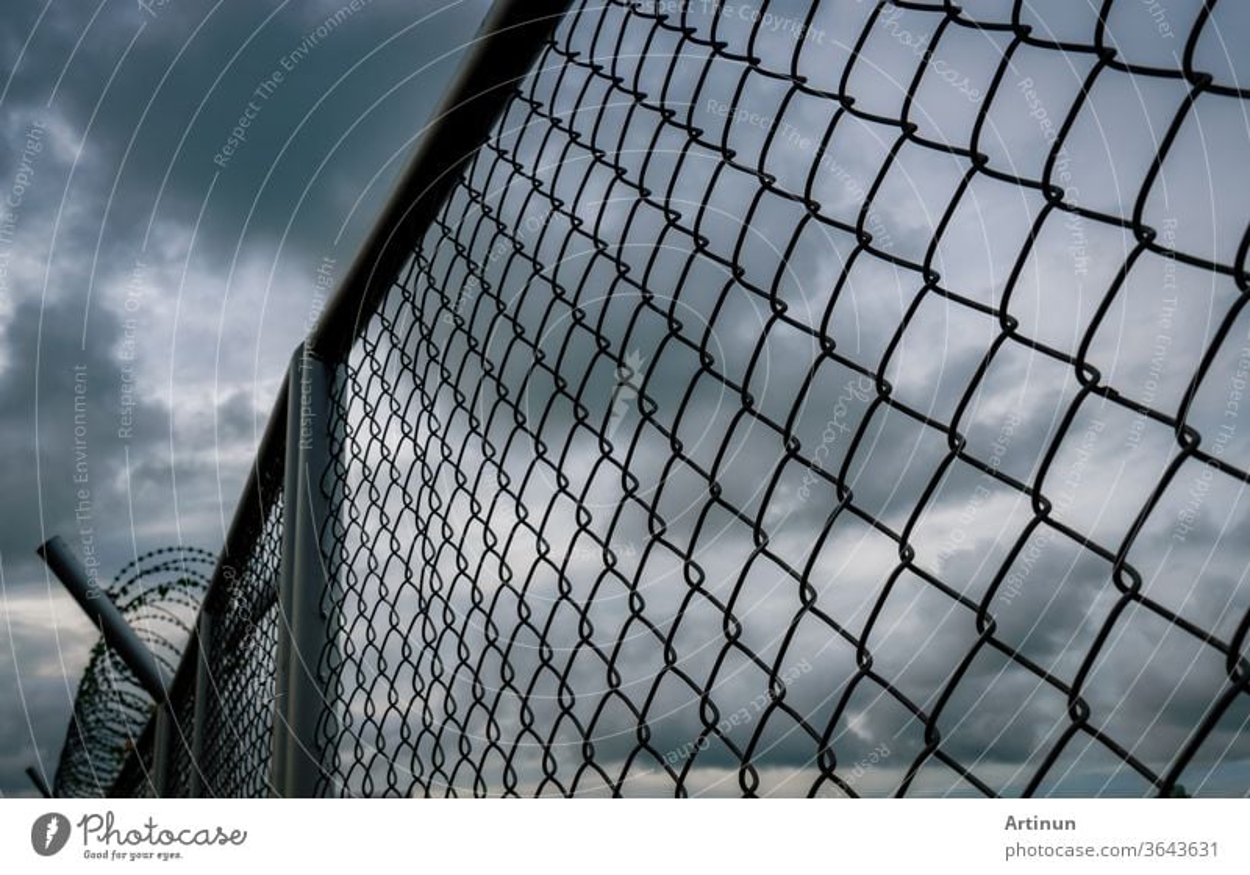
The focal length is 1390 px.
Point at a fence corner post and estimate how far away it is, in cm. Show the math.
Pixel: (303, 586)
Opposite edges: (297, 796), (307, 349)
Size in pixels = sqrt((307 - 297)**2 + (796 - 349)**2) = 447 px
Actual size ~ 55.0 cm
Depth = focal length * actual size / size in pixels = 1390 * 55.0 / 447 = 171.0 cm
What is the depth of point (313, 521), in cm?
173.7
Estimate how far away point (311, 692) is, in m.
1.674
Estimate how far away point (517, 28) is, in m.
1.335
